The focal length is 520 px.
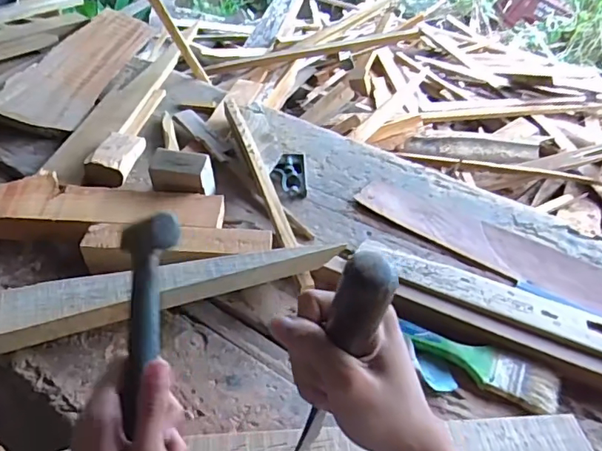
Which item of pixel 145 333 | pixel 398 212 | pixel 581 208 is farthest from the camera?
pixel 581 208

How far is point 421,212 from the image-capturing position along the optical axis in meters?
0.783

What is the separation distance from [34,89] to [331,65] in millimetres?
1194

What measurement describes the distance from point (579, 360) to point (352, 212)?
1.115 ft

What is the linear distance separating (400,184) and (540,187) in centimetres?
92.3

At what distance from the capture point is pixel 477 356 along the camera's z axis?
57.6cm

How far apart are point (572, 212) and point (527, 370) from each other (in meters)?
1.098

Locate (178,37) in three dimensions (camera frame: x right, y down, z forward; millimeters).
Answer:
(-237, -365, 999)

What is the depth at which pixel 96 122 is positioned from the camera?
2.874ft

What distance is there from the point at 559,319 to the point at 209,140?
0.570 m

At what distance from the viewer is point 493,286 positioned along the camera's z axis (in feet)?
2.089

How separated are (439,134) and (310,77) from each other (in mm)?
511

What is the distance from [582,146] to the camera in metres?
1.611

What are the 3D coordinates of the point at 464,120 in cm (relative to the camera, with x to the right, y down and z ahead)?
(57.0, -36.6, 186.0)

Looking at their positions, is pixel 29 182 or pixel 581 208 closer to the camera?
pixel 29 182

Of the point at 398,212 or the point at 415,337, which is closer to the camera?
the point at 415,337

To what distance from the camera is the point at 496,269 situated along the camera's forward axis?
2.286ft

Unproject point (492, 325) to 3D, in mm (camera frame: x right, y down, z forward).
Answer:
(216, 113, 603)

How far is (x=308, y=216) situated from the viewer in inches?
29.91

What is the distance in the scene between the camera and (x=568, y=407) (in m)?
0.549

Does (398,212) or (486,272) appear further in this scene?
(398,212)

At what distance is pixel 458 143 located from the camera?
163.4cm

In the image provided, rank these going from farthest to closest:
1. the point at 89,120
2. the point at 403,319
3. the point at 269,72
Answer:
the point at 269,72 → the point at 89,120 → the point at 403,319
